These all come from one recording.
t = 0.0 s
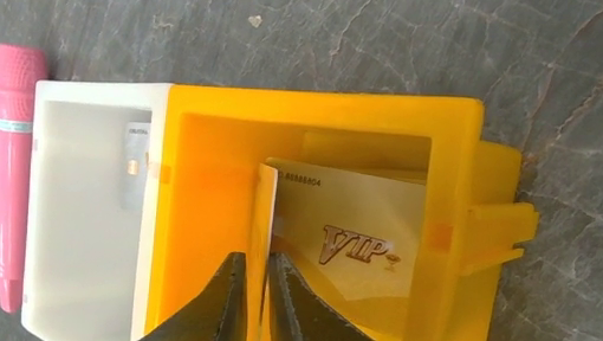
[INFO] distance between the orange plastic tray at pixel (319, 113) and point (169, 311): 106 millimeters.
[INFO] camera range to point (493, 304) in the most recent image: 197 millimeters.
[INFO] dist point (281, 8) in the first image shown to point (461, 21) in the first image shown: 97 millimeters.
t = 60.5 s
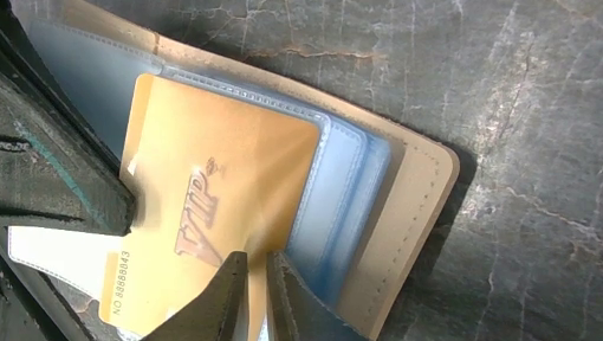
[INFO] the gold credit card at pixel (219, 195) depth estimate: 144 millimeters.
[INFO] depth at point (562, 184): 109 millimeters.
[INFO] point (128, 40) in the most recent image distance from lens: 169 millimeters.
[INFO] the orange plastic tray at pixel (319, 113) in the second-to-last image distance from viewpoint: 153 millimeters.
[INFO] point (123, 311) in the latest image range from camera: 157 millimeters.
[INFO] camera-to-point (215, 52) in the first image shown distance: 298 millimeters.
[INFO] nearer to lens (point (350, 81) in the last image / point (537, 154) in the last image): Point (537, 154) in the last image.
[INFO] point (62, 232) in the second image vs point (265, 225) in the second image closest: Point (265, 225) in the second image.
